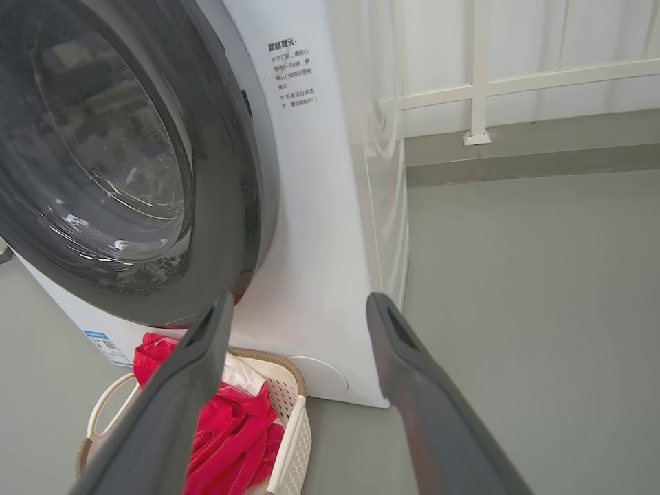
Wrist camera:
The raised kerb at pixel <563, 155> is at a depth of 1072 mm.
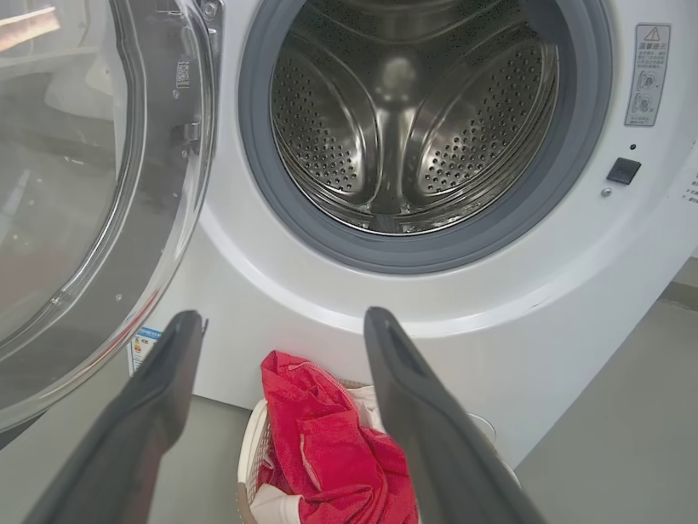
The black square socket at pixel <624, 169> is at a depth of 430 mm.
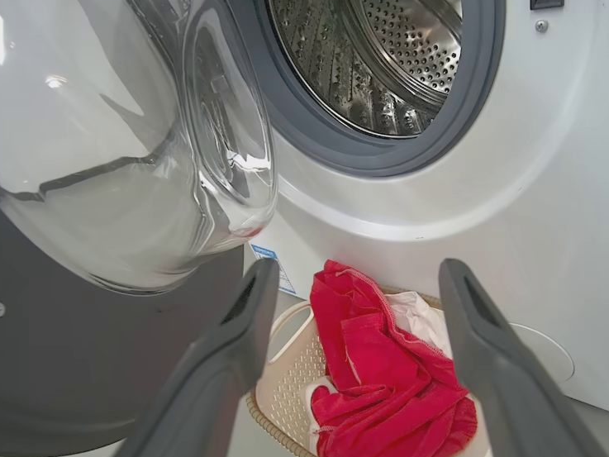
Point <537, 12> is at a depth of 284 mm.
